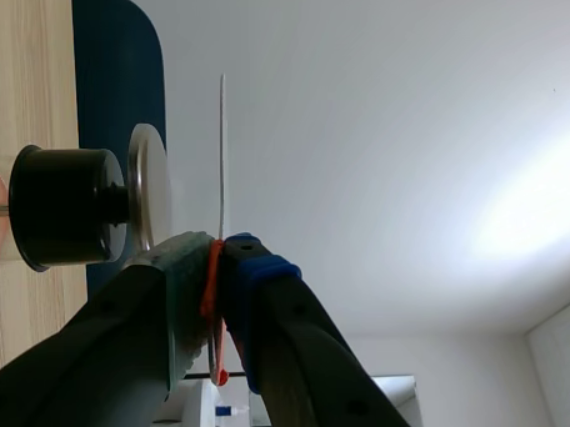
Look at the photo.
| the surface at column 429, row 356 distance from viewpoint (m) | 2.66 |
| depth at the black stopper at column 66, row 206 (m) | 0.14 |
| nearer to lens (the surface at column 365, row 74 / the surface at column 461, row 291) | surface at column 365, row 74 |
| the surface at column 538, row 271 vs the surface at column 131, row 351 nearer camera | surface at column 131, row 351 |
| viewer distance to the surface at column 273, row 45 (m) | 1.14 |
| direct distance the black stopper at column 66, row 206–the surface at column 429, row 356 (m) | 2.78 |
